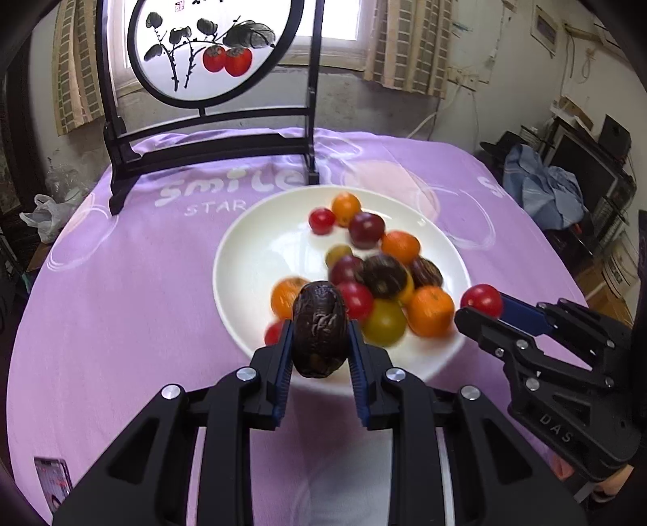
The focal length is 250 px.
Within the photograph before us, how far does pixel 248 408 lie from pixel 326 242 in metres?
0.231

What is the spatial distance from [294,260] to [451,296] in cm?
17.2

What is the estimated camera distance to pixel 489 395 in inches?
7.07

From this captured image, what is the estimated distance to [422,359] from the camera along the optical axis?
0.187m

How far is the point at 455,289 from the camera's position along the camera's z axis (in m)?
0.232

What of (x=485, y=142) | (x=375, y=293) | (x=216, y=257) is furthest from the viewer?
(x=485, y=142)

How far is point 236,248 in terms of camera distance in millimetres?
243

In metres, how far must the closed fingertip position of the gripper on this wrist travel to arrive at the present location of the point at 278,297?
0.074

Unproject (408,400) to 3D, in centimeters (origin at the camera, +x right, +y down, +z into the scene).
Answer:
(2.7, 4.1, 6.5)

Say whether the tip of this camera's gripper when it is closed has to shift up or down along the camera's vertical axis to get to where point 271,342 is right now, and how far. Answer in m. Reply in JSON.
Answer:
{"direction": "down", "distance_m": 0.020}

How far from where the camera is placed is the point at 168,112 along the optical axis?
2.392 ft

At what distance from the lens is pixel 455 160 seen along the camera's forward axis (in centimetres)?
47.0

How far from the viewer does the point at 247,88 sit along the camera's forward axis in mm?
265

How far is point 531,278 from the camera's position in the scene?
27.4 cm

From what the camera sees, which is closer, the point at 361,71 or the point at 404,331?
the point at 404,331

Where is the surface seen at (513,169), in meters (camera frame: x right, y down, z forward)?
(0.844, -0.419, 0.776)

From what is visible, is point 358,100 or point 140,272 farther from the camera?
point 358,100

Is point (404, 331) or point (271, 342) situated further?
point (404, 331)

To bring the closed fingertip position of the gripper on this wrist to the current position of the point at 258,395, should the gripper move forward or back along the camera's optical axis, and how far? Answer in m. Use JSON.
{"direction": "back", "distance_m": 0.058}

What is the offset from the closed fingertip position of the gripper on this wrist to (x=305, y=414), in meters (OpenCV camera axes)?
(-0.011, 0.081, 0.039)

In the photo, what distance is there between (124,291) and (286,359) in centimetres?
24.3

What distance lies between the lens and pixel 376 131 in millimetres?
977

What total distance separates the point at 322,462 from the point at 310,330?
0.133m

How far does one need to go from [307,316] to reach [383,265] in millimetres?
101

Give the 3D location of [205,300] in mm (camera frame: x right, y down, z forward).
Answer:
(-113, 34, 225)

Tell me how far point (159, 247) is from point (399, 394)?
0.299 metres

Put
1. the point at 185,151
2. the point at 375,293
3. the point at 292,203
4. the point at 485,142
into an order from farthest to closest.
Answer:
the point at 485,142, the point at 185,151, the point at 292,203, the point at 375,293
